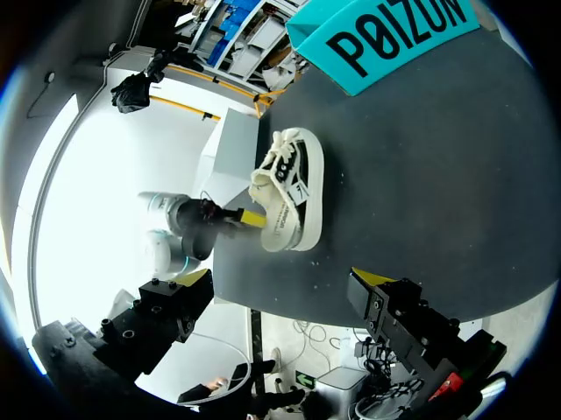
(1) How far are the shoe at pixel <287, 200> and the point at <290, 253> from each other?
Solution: 13.0 centimetres
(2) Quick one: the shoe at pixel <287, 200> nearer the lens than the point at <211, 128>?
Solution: yes
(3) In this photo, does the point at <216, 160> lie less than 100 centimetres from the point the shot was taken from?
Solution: yes
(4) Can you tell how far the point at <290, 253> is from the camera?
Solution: 37.4 centimetres
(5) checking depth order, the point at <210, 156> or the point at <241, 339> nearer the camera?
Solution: the point at <210, 156>
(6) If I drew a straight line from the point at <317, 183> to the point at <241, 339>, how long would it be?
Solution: 193.8 centimetres
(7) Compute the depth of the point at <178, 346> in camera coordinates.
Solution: 116.0 centimetres
